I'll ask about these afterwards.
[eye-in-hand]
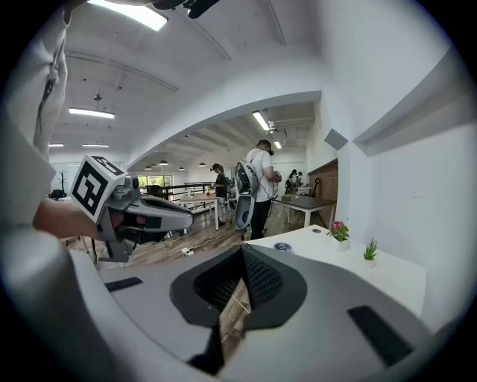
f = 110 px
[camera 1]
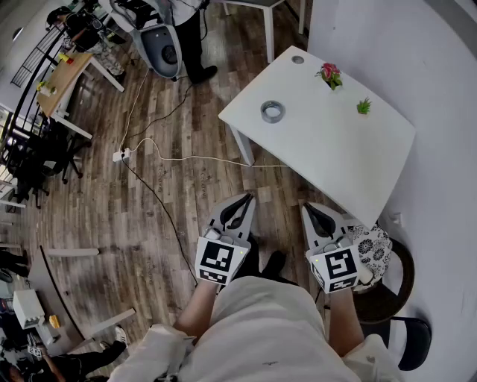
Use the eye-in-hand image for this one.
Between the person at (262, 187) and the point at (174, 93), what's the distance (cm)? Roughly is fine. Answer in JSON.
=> {"estimate_cm": 309}
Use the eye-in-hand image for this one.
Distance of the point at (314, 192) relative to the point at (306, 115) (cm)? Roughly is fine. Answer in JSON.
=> {"estimate_cm": 232}
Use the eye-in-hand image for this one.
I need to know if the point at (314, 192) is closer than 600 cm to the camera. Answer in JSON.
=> {"estimate": true}
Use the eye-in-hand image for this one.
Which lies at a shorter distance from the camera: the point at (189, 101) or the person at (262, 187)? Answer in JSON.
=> {"estimate": "person at (262, 187)"}
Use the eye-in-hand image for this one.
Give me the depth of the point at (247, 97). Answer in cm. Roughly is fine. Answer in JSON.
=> {"estimate_cm": 130}
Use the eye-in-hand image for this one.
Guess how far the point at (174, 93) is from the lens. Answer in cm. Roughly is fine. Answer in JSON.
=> {"estimate_cm": 203}
